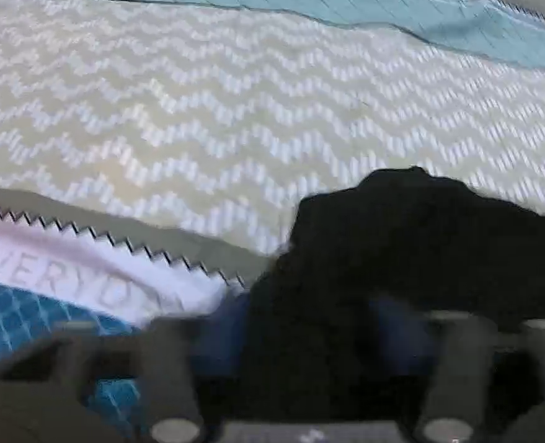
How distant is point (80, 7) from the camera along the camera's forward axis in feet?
1.295

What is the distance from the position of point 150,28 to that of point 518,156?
1.078 ft

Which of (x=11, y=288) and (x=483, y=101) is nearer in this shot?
(x=11, y=288)

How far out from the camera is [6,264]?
214 mm

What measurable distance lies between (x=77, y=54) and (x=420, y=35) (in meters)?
0.321

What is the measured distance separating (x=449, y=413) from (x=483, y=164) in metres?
0.284

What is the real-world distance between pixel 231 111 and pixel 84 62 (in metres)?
0.135

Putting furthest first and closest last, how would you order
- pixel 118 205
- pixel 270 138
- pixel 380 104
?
1. pixel 380 104
2. pixel 270 138
3. pixel 118 205

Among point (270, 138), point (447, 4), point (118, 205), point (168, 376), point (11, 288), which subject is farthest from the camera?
point (447, 4)

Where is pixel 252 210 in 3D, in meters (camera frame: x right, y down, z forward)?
(-0.011, -0.006, 0.256)

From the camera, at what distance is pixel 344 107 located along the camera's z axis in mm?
328

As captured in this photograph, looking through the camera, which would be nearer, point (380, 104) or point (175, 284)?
point (175, 284)

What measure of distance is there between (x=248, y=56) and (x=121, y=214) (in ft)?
0.612

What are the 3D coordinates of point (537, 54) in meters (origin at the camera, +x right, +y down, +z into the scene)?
(0.283, -0.177, 0.415)

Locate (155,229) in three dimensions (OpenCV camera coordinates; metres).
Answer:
(-0.060, 0.005, 0.234)

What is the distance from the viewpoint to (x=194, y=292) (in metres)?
0.217

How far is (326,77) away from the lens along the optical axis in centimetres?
34.9

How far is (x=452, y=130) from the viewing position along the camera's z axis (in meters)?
0.328

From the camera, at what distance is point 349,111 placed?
0.326 m

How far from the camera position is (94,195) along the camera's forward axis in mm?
245

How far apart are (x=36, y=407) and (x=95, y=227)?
6.81 inches

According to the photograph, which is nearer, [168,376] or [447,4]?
[168,376]

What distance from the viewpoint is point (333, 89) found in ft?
1.118
